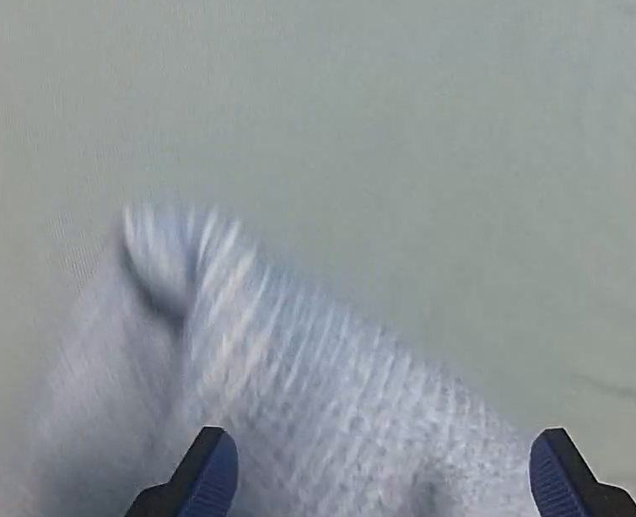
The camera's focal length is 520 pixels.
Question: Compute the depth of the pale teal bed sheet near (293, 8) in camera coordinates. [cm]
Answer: 27.6 centimetres.

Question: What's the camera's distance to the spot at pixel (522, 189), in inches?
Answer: 10.9 inches.

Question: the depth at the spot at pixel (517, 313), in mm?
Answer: 241 millimetres.

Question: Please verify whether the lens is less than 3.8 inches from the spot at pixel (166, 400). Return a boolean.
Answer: False

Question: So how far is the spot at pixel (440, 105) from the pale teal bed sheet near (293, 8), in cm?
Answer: 10.2 centimetres.

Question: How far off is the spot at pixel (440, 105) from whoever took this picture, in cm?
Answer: 28.4 centimetres.

